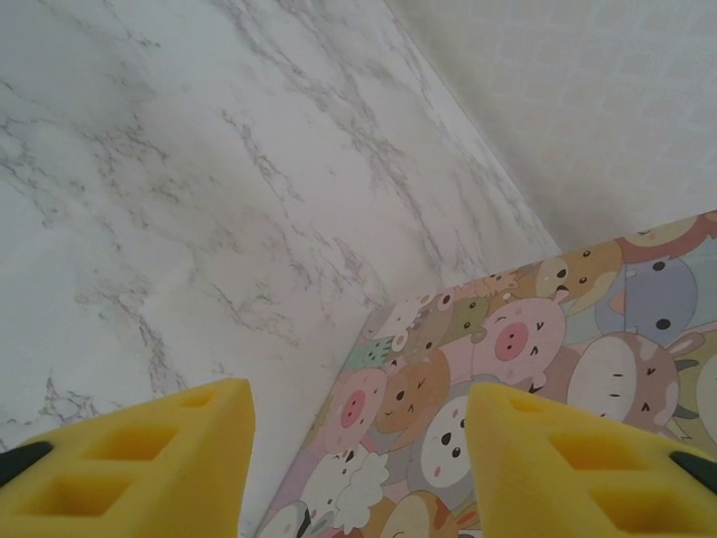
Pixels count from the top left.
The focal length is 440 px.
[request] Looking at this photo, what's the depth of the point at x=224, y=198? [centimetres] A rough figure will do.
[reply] 33 cm
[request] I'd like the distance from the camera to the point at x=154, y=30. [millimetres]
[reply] 331 mm
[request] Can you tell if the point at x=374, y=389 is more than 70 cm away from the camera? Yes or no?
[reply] no
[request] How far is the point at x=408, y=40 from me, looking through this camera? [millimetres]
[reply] 566 mm
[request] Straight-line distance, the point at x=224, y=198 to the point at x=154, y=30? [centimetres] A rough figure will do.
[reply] 14 cm
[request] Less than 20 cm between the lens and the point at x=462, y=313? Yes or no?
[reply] no
